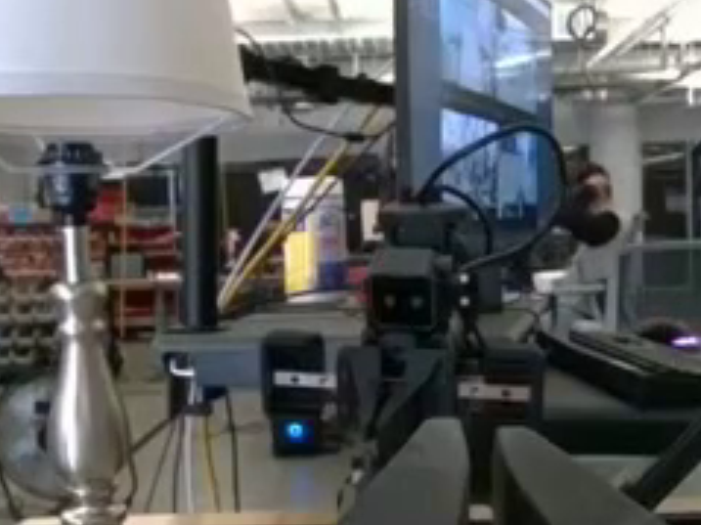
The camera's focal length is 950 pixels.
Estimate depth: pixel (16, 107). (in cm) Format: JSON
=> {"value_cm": 62.6}
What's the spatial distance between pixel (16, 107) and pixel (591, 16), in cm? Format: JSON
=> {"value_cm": 480.0}
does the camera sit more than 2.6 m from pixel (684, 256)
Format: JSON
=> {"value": true}
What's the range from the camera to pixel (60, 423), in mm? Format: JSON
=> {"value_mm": 705}
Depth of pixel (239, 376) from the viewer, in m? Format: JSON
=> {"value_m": 1.285}
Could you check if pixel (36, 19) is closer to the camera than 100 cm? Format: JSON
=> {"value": true}
